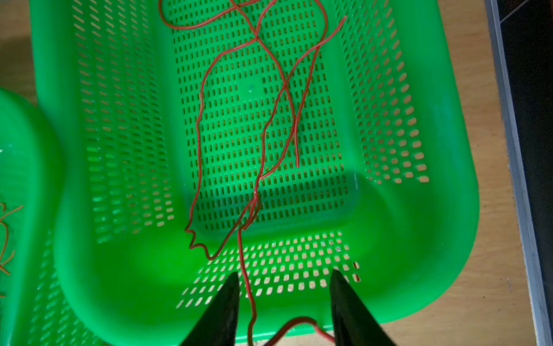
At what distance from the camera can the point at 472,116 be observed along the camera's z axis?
0.653 feet

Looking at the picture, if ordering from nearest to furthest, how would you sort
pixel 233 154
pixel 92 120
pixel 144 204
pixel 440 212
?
pixel 440 212 → pixel 92 120 → pixel 144 204 → pixel 233 154

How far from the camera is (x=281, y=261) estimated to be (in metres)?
0.161

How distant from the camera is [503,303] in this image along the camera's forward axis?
189mm

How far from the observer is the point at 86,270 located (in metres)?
0.131

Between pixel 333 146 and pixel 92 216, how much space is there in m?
0.209

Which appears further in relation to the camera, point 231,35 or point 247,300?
point 231,35

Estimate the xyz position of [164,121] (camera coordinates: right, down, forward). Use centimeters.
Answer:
(-13.2, -5.2, 21.6)

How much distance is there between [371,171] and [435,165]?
0.064 m

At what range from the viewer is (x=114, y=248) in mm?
147

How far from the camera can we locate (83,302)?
126 millimetres

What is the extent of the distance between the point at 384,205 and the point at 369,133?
61 millimetres

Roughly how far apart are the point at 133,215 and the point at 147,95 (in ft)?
0.382

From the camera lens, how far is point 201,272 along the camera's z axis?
0.166m

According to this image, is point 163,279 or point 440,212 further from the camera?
point 163,279

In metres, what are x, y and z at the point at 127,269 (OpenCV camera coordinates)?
(-0.119, 0.071, 0.148)

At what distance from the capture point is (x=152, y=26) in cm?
22.2

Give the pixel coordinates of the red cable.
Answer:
[201, 133]
